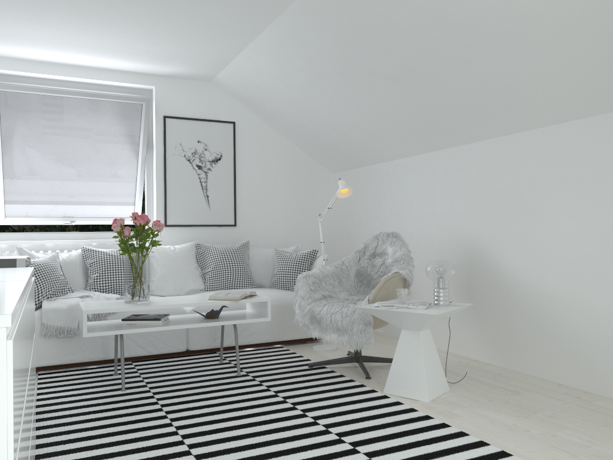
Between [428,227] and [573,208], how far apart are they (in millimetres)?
1377

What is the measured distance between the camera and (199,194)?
526cm

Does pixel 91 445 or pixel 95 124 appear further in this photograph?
pixel 95 124

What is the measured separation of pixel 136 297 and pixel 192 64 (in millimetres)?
2333

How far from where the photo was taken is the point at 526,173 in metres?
3.54

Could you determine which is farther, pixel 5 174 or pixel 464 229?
pixel 5 174

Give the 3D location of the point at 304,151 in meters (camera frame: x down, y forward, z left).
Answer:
(-0.85, 5.78, 0.02)

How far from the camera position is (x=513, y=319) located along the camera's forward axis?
12.0 ft

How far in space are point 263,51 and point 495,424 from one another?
10.4 ft

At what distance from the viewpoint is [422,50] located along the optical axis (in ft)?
10.9

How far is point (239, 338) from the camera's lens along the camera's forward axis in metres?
4.31

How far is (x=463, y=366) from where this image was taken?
376 centimetres

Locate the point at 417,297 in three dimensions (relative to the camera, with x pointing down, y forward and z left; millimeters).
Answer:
(589, 4602, -963)

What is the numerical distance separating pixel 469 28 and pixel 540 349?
206 centimetres

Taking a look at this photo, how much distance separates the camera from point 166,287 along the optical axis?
453 cm

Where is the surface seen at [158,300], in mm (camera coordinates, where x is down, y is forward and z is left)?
(479, 3583, 996)

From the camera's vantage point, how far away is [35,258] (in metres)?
4.13

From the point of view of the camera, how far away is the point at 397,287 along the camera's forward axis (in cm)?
361

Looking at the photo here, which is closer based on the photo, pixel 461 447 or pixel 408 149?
pixel 461 447

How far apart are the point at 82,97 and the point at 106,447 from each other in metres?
3.35

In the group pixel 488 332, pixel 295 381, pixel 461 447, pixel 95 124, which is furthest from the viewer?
pixel 95 124

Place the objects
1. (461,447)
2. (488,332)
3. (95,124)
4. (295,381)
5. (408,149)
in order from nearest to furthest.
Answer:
(461,447), (295,381), (488,332), (408,149), (95,124)

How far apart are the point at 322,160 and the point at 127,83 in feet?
6.92
